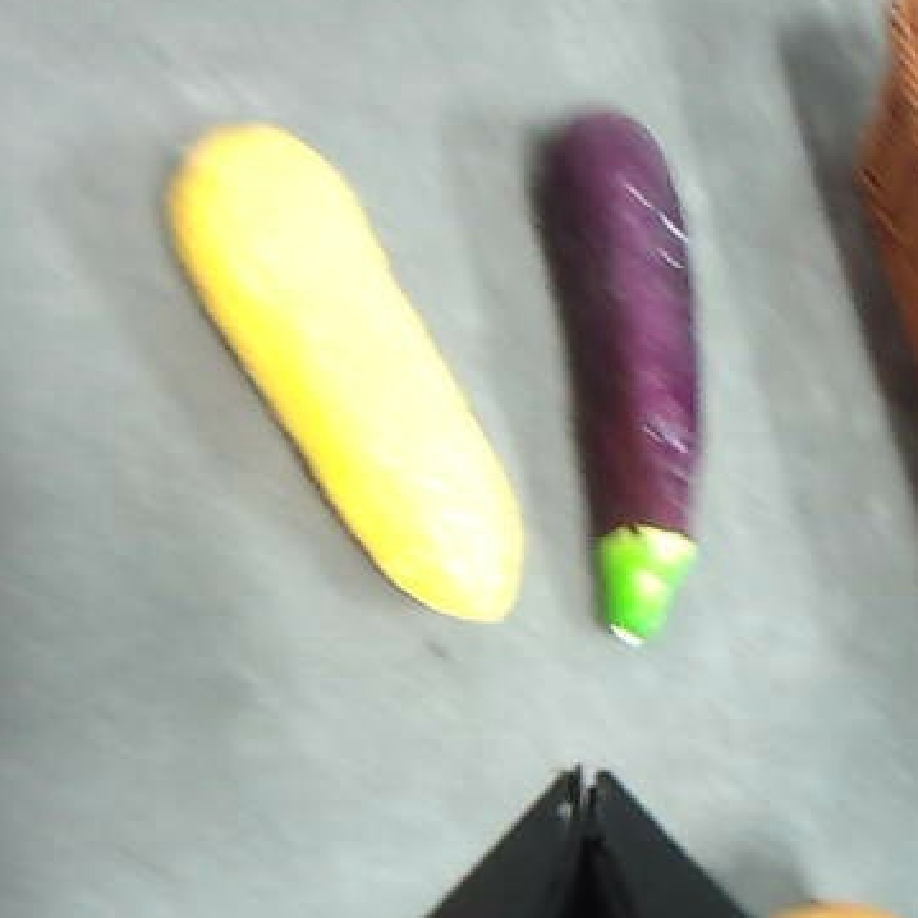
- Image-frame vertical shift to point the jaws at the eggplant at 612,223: Up.
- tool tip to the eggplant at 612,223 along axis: 24.3 cm.
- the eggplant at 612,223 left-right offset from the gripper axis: Right by 0.8 cm.
